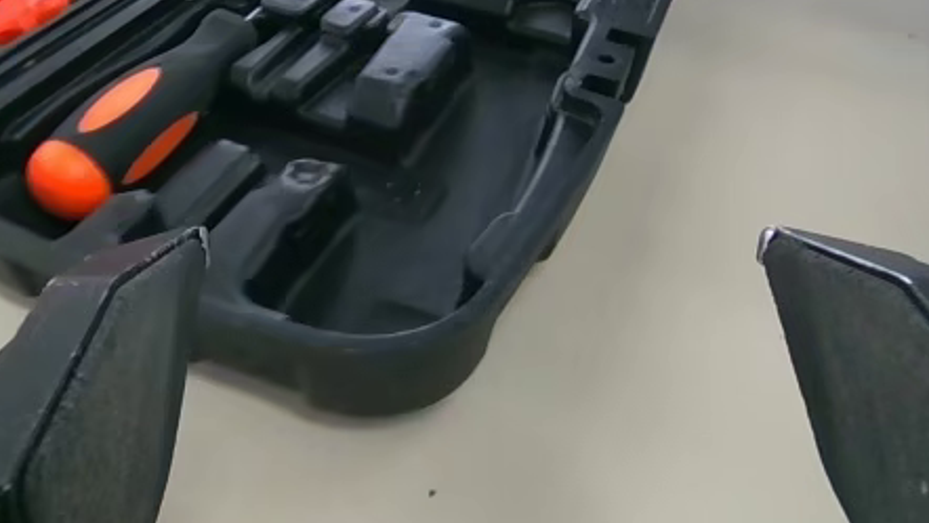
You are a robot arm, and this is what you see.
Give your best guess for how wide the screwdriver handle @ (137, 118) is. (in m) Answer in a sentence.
The screwdriver handle @ (137, 118) is roughly 0.023 meters across.
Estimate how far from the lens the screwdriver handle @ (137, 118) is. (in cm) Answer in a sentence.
From where the picture was taken, the screwdriver handle @ (137, 118) is about 21.3 centimeters away.
